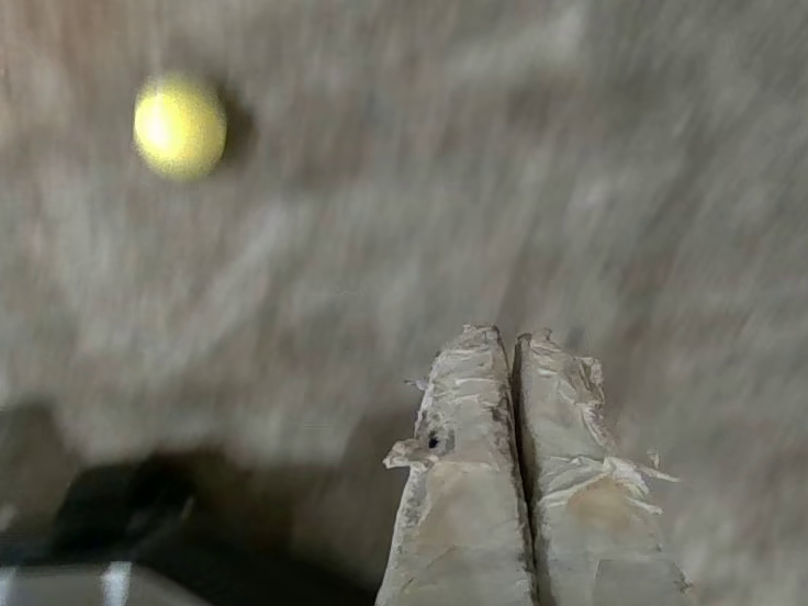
**The yellow-green tennis ball at 178,123 less wide than 1.6 inches? (yes/no)**
No.

